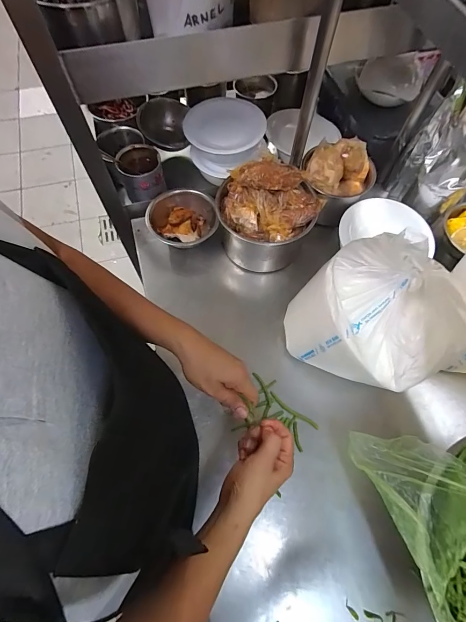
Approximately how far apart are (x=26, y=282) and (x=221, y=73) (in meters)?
0.504

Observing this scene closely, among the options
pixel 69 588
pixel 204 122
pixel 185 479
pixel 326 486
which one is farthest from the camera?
pixel 204 122

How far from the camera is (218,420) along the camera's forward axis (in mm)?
578

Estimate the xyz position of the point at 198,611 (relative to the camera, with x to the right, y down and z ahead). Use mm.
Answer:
(-34, 297, 322)

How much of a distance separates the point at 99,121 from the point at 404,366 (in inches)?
34.73

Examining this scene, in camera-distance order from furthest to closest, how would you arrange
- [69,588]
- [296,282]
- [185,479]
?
[296,282] → [185,479] → [69,588]

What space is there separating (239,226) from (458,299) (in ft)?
1.261

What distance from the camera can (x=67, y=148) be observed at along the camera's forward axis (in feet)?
6.573

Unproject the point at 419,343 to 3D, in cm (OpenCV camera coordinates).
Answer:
(24.2, 4.2, 42.3)

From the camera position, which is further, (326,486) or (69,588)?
(326,486)

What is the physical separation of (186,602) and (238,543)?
0.241 feet

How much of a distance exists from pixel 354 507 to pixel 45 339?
536mm

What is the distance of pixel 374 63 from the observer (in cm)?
76.6

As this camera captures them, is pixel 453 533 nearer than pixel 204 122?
Yes

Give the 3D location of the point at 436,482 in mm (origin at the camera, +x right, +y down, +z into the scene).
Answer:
(268, 226, 429)

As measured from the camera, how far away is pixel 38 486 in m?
0.181

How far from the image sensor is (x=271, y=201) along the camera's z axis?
0.618 meters

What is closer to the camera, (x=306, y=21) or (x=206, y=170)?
(x=306, y=21)

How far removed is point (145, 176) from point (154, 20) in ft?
0.921

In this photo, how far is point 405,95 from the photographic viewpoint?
78.3cm

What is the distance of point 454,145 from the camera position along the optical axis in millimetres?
612

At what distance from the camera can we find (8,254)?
0.740ft

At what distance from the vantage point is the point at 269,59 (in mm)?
537
